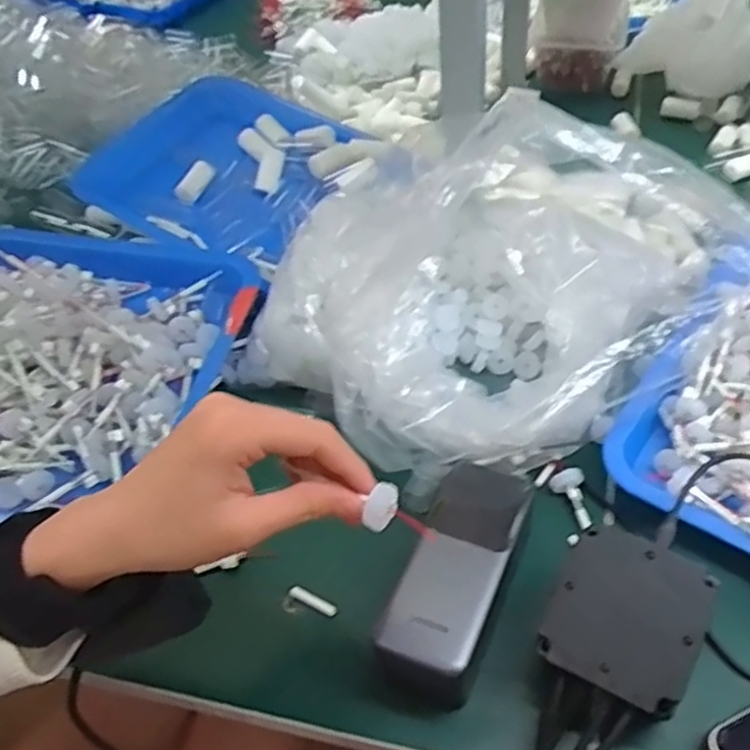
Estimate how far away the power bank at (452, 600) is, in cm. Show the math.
Opposite edges: (494, 470), (414, 690)
Real span ≈ 13.6 cm
Span in pixels = √((494 - 414)² + (690 - 470)²) = 234 px
Focal length ≈ 700 px
Distance from the camera = focal length · real span / span in pixels = 700 · 13.6 / 234 = 40.7 cm
